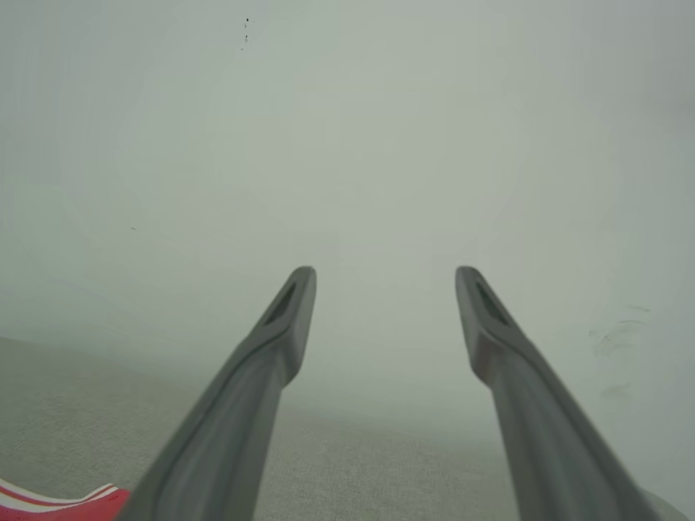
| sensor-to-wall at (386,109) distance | 537 mm |
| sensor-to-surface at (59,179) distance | 697 mm |
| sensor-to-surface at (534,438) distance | 60 mm |
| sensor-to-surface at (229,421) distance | 65 mm |
